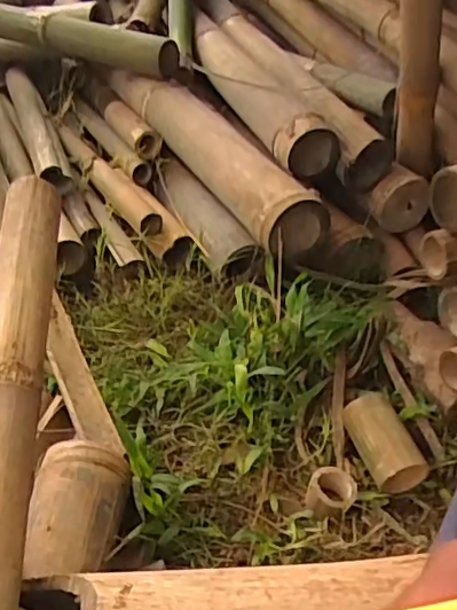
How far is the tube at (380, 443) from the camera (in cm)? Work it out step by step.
Opposite edges: (357, 397), (411, 490)
Physical size ≈ 11.7 cm
Size in the image = √((411 − 357)² + (490 − 397)²) = 108 px
Focal length ≈ 640 px
Depth = focal length × physical size ÷ size in the image = 640 × 11.7 ÷ 108 = 69.3 cm
